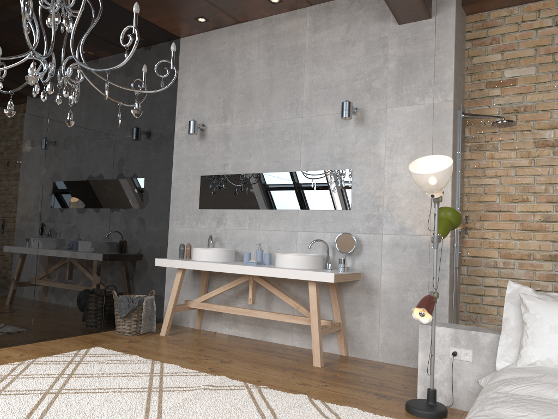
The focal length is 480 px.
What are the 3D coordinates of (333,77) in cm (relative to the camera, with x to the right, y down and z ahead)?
(53, -127, 465)

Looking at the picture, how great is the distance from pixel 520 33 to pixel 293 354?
3.06 meters

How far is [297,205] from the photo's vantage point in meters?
4.74

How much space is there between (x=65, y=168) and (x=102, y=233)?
2.44 ft

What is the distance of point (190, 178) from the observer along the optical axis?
18.1 ft

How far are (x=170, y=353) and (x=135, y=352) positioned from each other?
0.29 metres

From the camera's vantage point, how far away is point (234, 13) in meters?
5.08

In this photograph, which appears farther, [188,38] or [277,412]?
[188,38]

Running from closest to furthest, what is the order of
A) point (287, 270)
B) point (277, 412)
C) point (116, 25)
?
1. point (277, 412)
2. point (287, 270)
3. point (116, 25)

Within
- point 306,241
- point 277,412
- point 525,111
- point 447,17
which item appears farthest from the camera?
point 306,241

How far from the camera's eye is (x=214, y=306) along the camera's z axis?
15.9ft

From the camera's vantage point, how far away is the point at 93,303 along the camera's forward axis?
479cm

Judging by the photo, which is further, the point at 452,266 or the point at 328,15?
the point at 328,15

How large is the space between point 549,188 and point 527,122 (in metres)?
0.45

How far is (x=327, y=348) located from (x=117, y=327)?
6.78 ft

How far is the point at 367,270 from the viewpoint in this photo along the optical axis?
4.31 meters

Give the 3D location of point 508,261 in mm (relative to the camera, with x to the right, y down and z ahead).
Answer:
(1491, 334, 3138)

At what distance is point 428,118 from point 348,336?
204cm

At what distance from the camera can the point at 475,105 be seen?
332cm

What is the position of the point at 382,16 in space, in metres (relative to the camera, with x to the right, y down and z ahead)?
(0.95, -1.76, 4.43)

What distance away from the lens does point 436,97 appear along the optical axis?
347cm

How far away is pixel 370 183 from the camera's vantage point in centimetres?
436

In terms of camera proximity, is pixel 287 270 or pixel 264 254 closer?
pixel 287 270
